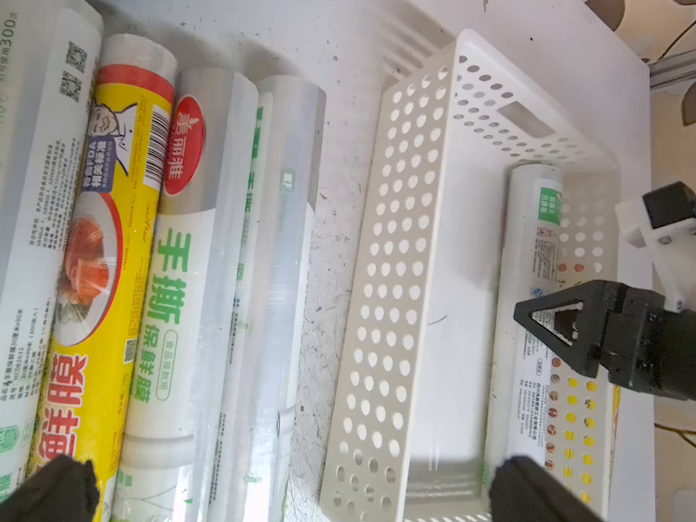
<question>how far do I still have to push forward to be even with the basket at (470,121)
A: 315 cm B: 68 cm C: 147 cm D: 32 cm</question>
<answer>D: 32 cm</answer>
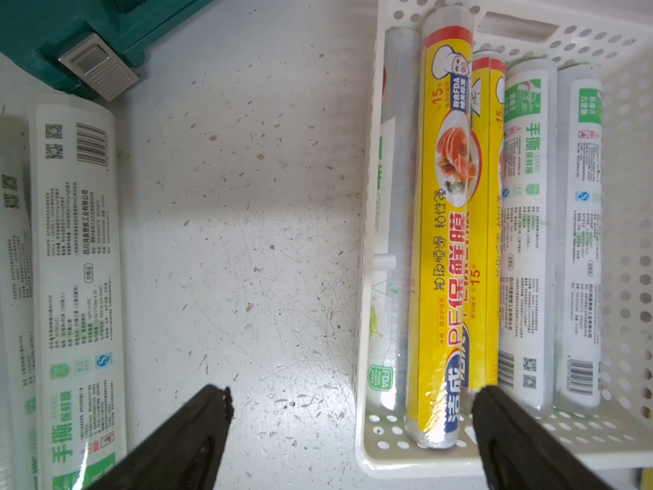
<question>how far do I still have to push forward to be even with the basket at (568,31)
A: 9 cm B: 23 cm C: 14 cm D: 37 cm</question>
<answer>B: 23 cm</answer>
